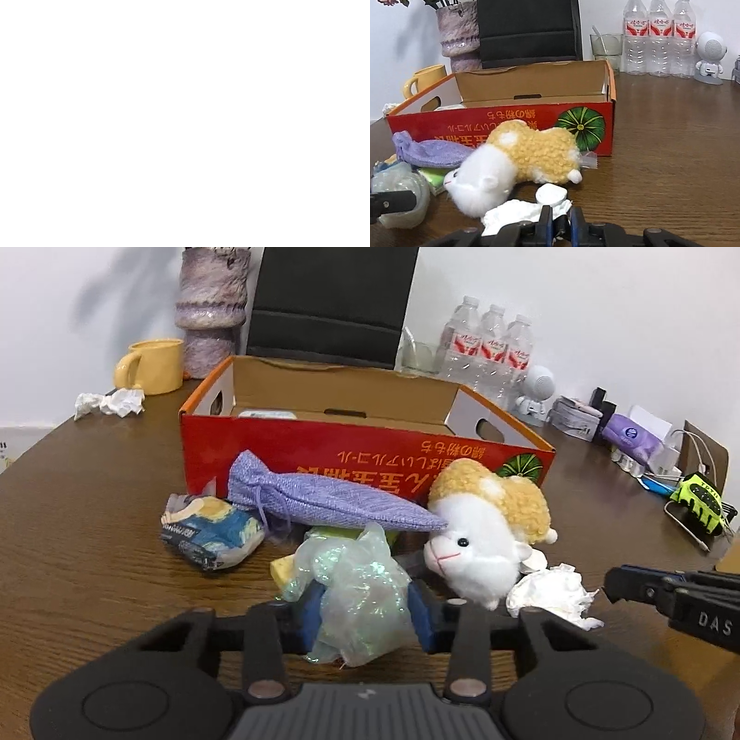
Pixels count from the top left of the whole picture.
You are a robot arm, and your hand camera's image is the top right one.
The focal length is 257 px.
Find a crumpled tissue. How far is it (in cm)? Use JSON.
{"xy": [519, 213], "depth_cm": 19.3}
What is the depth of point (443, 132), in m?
0.319
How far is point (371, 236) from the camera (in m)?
0.210
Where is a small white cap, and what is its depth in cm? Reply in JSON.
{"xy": [551, 194], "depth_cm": 23.6}
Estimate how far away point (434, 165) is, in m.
0.243
